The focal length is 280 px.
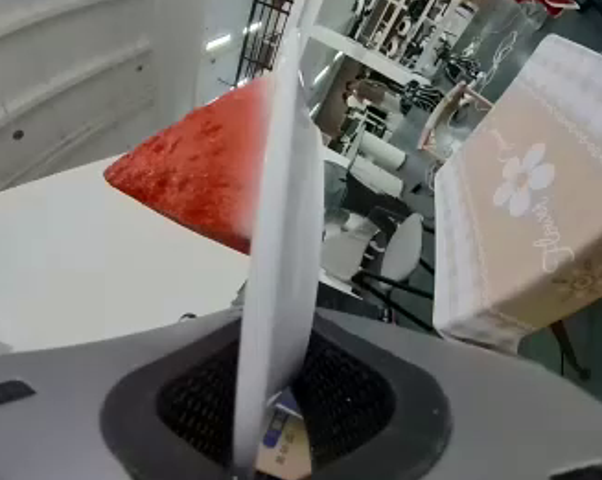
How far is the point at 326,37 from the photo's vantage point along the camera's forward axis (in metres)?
3.90

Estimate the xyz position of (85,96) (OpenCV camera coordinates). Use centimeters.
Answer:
(-408.5, -251.0, 392.9)

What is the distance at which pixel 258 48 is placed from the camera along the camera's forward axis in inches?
183.20

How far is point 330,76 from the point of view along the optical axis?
5105mm

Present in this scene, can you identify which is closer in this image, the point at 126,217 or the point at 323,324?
the point at 323,324

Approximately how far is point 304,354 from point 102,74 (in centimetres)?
613.0

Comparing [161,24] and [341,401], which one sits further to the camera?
[161,24]

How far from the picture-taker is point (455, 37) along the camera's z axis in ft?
11.00

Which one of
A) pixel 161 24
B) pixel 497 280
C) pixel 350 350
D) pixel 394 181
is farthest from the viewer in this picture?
pixel 161 24

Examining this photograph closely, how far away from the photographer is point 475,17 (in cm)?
289.0

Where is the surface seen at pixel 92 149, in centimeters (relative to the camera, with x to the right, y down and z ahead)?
(-445.3, -173.3, 485.1)

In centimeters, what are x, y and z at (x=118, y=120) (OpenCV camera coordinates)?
(-397.8, -243.8, 496.1)

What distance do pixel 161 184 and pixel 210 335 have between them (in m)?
0.06

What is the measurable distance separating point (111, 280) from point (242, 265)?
115.1 centimetres

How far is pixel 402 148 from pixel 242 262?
2837mm

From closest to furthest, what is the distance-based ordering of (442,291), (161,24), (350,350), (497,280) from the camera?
(350,350) → (497,280) → (442,291) → (161,24)

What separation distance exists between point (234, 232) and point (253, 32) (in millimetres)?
5998

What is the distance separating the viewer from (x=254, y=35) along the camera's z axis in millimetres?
4472

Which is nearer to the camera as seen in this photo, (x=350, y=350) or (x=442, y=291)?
(x=350, y=350)

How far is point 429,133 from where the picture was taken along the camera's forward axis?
121.3 cm

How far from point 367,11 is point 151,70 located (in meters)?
4.62

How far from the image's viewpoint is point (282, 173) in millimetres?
76

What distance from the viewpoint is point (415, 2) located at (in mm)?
3088
